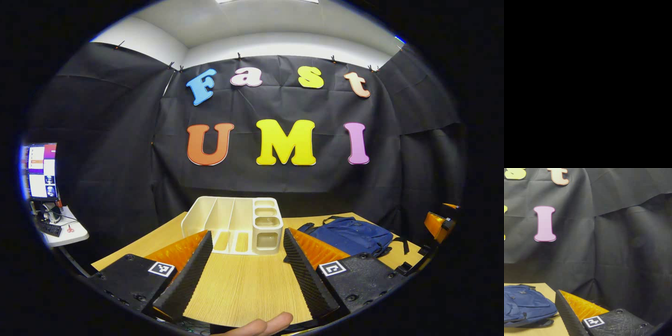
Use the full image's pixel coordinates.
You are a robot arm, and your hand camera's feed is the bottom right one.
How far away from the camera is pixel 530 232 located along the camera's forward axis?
773mm

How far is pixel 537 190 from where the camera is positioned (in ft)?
2.692

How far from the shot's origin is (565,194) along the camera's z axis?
2.923 ft

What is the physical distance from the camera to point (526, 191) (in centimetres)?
78.3

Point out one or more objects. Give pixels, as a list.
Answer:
- schoolbag [532,304]

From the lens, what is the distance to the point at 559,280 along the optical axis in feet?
3.030

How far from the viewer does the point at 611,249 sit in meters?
0.879

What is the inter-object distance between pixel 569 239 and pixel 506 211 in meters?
0.534

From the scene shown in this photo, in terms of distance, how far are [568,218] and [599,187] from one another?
0.398 meters

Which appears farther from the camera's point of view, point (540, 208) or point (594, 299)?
point (594, 299)

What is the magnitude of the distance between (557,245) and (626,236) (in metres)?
0.500

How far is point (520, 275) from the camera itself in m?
0.762

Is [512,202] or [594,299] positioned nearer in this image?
[512,202]

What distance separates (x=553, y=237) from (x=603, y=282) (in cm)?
53.5

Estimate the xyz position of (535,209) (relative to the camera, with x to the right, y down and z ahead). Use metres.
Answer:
(-0.357, -0.357, 0.785)

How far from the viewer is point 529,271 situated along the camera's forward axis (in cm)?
79.8

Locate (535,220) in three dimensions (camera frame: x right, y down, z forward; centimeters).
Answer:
(-36.0, -25.8, 78.8)

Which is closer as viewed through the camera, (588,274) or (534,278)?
(534,278)
